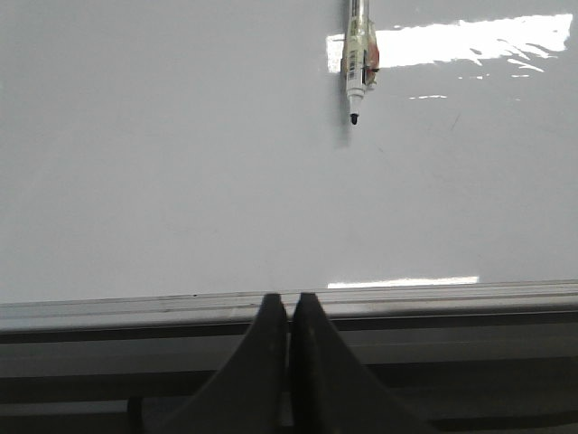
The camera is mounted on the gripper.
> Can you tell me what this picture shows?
A pen-like marker with a dark tip is in front of a glossy pale surface with a metallic edge, and a dark, blurry shape rises from the bottom of the view.
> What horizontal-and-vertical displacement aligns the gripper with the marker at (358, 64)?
Jog 56 mm right and 48 mm up.
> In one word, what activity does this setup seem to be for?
Writing
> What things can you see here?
I can see a marker, a glossy whitish surface, a metallic edge strip and a dark shape at the bottom.
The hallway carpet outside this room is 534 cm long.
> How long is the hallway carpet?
The hallway carpet is 534 cm long.
